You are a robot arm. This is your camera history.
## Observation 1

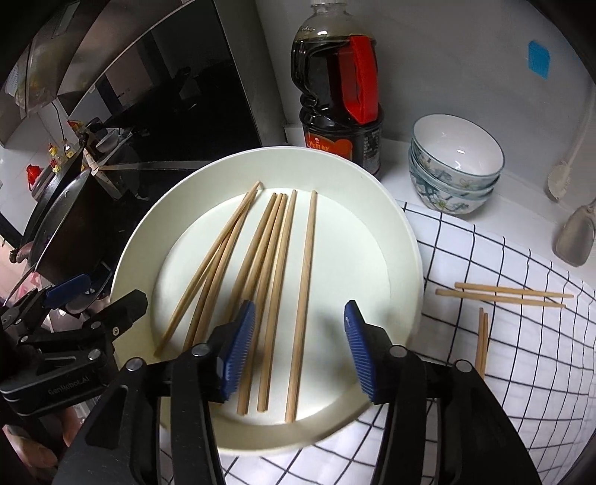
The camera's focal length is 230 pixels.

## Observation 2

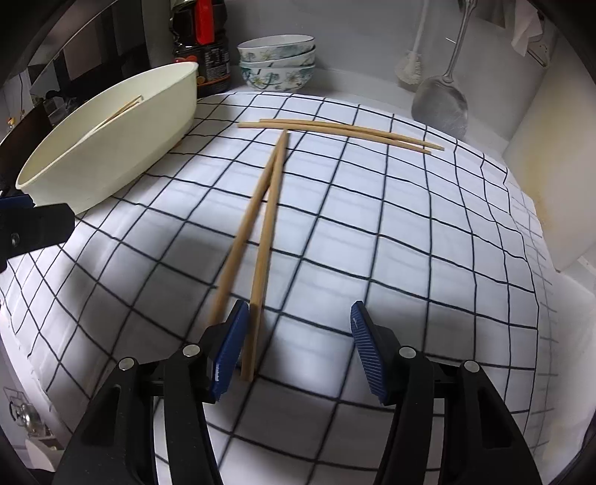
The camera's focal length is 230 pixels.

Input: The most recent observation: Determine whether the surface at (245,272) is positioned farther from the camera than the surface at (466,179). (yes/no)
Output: No.
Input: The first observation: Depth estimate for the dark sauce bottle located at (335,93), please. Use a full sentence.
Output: From the look of it, the dark sauce bottle located at (335,93) is 19.1 centimeters from the camera.
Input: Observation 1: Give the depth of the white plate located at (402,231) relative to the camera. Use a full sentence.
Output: From the lens, the white plate located at (402,231) is about 16.3 centimeters away.
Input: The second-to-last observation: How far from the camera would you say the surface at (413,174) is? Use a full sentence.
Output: The distance from the camera to the surface at (413,174) is 23.3 centimeters.
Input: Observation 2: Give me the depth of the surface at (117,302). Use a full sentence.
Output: The image puts the surface at (117,302) at a depth of 12.2 centimeters.
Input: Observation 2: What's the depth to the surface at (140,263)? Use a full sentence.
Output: The z-distance from the camera to the surface at (140,263) is 13.9 centimeters.
